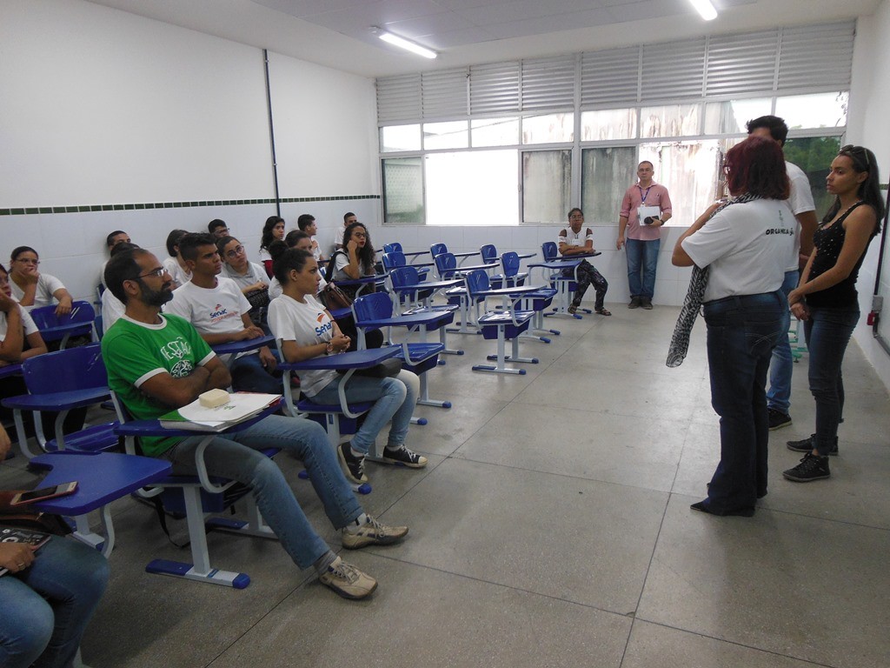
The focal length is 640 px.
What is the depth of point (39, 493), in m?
1.683
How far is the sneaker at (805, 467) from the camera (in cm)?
325.2
